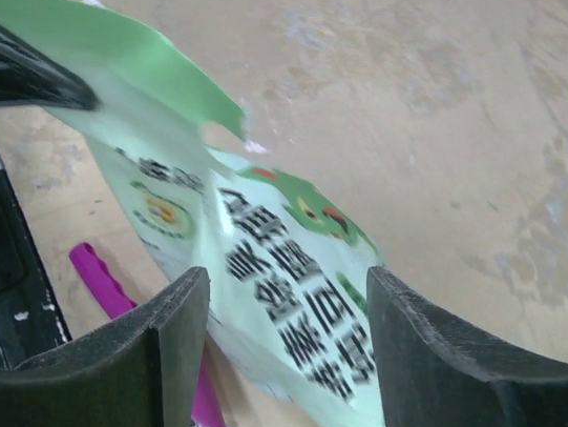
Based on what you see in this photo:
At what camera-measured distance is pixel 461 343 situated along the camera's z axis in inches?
3.25

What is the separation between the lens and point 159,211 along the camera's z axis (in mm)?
273

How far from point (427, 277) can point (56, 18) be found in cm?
35.3

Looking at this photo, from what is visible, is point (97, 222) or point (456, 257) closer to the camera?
point (456, 257)

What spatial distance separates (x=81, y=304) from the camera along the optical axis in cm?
45.1

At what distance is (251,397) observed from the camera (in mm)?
407

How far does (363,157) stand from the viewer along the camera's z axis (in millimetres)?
459

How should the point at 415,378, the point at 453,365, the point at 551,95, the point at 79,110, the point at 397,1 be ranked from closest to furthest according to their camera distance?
1. the point at 453,365
2. the point at 415,378
3. the point at 79,110
4. the point at 551,95
5. the point at 397,1

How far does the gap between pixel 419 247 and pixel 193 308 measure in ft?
1.11

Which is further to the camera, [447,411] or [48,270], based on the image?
[48,270]

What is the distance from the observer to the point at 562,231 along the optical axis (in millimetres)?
415

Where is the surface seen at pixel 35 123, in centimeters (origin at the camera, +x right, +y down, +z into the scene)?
(-28.1, -10.1, 51.9)

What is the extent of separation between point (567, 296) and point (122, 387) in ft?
1.41

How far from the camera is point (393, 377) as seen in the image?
0.373 feet

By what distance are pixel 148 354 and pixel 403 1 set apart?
517 millimetres

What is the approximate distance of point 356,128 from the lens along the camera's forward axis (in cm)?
46.9

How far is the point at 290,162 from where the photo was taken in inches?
18.39

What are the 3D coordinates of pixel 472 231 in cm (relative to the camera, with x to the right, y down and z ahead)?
(17.8, 1.7, 42.5)

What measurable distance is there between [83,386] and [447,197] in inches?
16.57

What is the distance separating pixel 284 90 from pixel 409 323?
0.42 metres

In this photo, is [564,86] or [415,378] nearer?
[415,378]

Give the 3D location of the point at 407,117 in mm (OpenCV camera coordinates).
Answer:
(126, -98, 466)

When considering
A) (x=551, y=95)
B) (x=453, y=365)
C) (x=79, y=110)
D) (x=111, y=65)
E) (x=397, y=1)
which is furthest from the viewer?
(x=397, y=1)
